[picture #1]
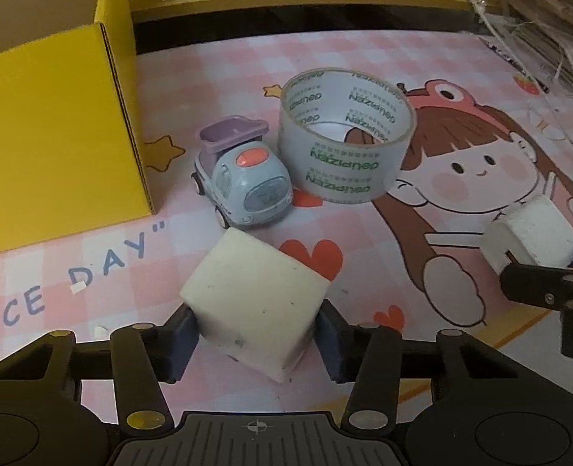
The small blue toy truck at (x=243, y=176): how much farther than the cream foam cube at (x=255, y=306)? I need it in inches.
1.7 inches
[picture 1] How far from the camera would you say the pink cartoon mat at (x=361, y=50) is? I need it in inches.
13.7 inches
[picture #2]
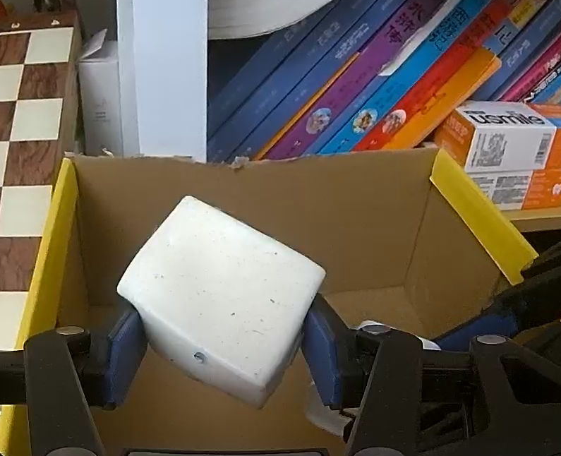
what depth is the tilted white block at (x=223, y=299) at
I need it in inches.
5.5 inches
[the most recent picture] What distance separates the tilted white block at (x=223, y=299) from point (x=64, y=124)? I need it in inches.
8.2 inches
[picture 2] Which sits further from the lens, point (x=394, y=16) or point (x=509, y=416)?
Point (x=394, y=16)
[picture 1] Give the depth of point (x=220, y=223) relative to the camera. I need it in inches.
8.1 inches
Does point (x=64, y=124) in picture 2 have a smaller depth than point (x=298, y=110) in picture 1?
No
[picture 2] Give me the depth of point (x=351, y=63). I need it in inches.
15.2 inches
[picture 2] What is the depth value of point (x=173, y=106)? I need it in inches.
11.1 inches
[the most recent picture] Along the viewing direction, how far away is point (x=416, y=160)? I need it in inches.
13.0 inches
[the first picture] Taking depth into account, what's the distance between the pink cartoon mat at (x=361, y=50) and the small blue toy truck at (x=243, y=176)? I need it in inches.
9.8 inches
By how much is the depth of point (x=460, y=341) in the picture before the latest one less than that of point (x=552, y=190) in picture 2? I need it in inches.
13.3 inches
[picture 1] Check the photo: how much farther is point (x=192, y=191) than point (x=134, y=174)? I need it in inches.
1.7 inches
